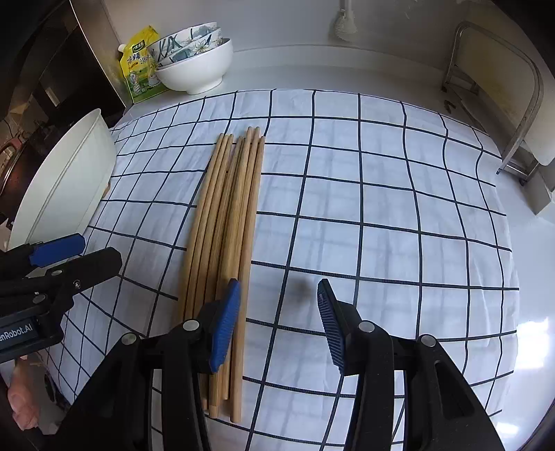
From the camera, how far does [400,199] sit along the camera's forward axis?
15.0 cm

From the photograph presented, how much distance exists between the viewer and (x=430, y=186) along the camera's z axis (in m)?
0.15

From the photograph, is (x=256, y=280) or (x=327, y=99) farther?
(x=327, y=99)

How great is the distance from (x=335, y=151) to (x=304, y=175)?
0.138ft

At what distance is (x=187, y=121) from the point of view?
22.9 centimetres

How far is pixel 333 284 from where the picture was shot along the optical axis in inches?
5.22

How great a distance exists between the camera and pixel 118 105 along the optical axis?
0.32 meters

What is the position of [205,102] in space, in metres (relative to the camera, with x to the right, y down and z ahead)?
(-0.095, -0.175, 0.225)

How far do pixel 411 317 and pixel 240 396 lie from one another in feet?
0.40

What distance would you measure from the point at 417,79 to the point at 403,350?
43.0cm

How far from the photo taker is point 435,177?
0.15m

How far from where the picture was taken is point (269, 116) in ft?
0.67

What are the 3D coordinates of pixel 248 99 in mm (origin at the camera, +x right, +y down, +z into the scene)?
(-34, -158, 207)

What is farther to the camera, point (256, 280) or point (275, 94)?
point (275, 94)

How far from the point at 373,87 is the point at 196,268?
33.2 centimetres

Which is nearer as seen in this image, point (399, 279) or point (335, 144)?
point (399, 279)

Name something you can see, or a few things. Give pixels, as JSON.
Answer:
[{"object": "metal rack", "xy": [502, 115]}, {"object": "white bench", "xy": [541, 312]}]

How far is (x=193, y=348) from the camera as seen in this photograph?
67mm
